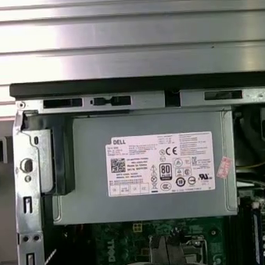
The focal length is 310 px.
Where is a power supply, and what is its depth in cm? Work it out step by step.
Pixel: (147, 171)
Endpoints: (139, 114), (146, 219)
Size in the image = √((146 − 139)² + (219 − 114)²) = 105 px
Physical size ≈ 7.6 cm
Distance = focal length × physical size ÷ size in the image = 310 × 7.6 ÷ 105 = 22.4 cm
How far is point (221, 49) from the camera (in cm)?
38.7
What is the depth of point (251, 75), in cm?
21.5
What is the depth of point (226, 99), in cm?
21.7
